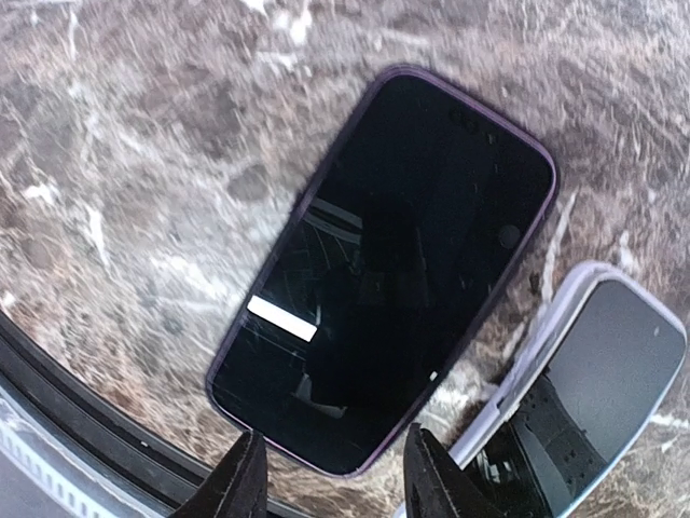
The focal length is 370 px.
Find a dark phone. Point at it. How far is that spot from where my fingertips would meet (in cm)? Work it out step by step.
Where the fingertips would meet: at (336, 447), depth ≈ 9.4 cm
Dark phone: at (425, 202), depth ≈ 11.6 cm
Forward = object depth − fingertip depth = 11.6 − 9.4 = 2.2 cm
Right of the fingertips ≈ 2.9 cm
Down from the fingertips ≈ -7.1 cm
Straight-line distance = √(forward² + right² + down²) = √(2.2² + 2.9² + (-7.1)²) = 8.0 cm
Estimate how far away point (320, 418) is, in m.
0.129
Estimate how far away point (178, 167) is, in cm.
13.7
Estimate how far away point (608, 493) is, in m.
0.130
